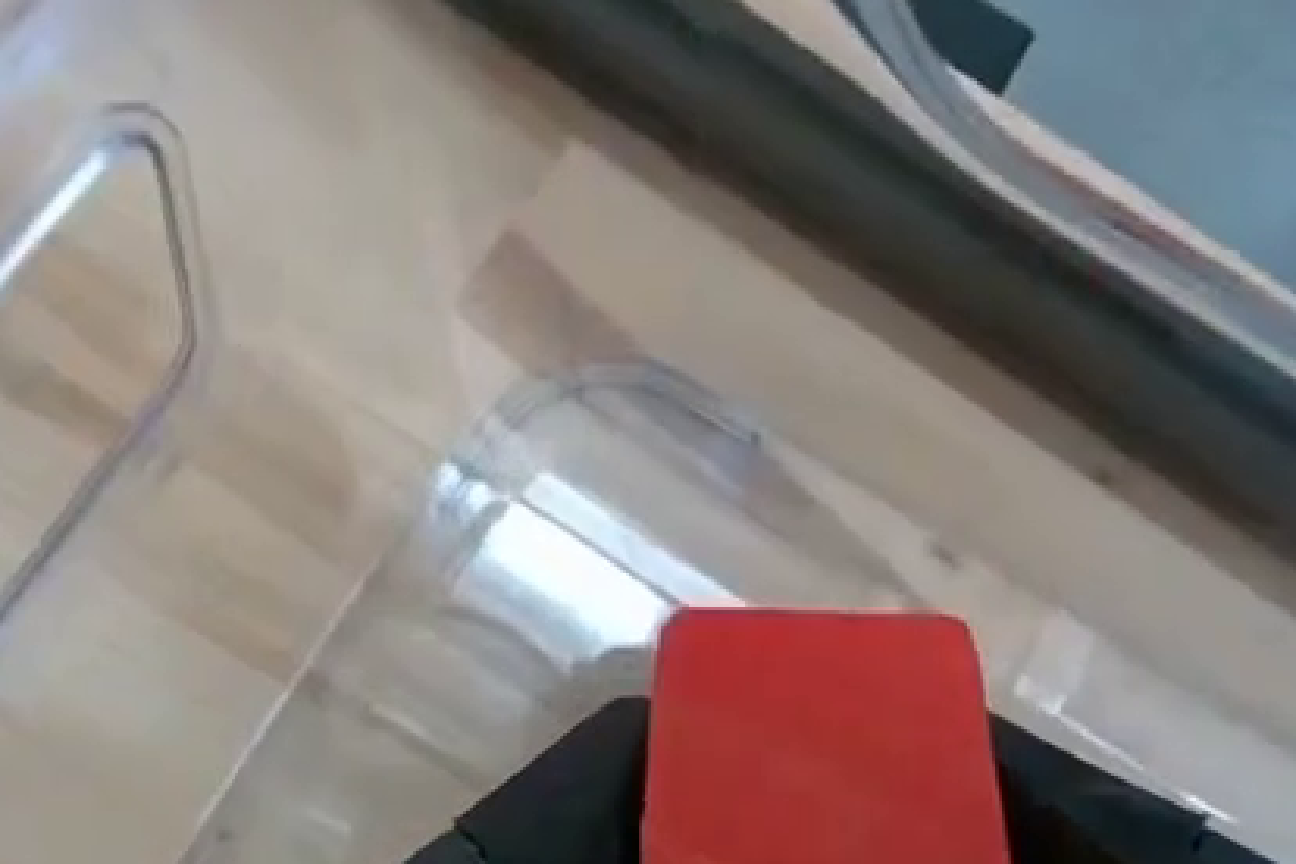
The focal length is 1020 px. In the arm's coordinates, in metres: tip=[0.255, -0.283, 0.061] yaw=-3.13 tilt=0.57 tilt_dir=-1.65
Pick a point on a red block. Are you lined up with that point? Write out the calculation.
Red block: pixel (815, 777)
Going straight down, the gripper lands at: (810, 736)
Offset right in the picture: about -0.004 m
Offset up in the picture: about -0.005 m
Picture right, in the arm's axes = (cos(yaw), sin(yaw)) = (cos(-3.13), sin(-3.13)) = (-1.000, -0.012)
Picture up, in the arm's axes = (-sin(yaw), cos(yaw)) = (0.012, -1.000)
Move = offset right * picture right + offset up * picture up = -0.004 * (-1.000, -0.012) + (-0.005) * (0.012, -1.000) = (0.004, 0.005) m
Goal = tip + move = (0.255, -0.283) + (0.004, 0.005) = (0.259, -0.278) m
Distance to move = sqrt(0.004^2 + 0.005^2) = 0.006 m
Lined up (within 0.02 m)? 0.006 < 0.02, so yes
